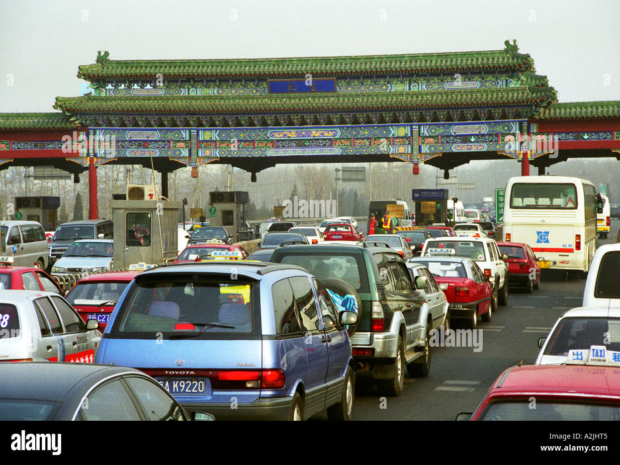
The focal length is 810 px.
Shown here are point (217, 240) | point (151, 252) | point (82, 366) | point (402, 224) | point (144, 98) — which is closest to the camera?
point (82, 366)

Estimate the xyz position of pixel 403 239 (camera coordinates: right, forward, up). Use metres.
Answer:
(3.55, 30.71, -0.28)

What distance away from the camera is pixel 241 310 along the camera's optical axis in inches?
263

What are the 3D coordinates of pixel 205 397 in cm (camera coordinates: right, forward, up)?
(-83, 644, -131)

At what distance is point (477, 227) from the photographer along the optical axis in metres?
47.4

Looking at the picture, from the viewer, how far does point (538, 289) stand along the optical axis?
2744 cm

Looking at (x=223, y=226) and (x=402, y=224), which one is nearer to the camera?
(x=223, y=226)

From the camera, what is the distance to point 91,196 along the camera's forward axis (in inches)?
1679

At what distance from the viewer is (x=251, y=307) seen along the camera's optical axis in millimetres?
6640

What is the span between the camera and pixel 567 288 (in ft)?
90.4

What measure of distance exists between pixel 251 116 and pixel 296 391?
123 ft

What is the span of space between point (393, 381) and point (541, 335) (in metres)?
6.82

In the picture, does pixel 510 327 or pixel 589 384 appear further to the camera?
pixel 510 327

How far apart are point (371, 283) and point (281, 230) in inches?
1309

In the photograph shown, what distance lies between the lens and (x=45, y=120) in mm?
43830

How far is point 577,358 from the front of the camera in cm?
610

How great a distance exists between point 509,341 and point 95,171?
32945 mm

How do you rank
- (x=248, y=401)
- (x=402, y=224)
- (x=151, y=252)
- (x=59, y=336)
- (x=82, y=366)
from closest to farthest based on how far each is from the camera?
(x=82, y=366) < (x=248, y=401) < (x=59, y=336) < (x=151, y=252) < (x=402, y=224)

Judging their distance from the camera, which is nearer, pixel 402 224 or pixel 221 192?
pixel 221 192

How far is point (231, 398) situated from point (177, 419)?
1.48 m

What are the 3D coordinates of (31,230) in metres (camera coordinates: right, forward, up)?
(-9.49, 27.48, 0.07)

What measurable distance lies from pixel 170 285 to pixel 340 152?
36.2 metres

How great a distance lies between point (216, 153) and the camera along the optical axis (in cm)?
4353
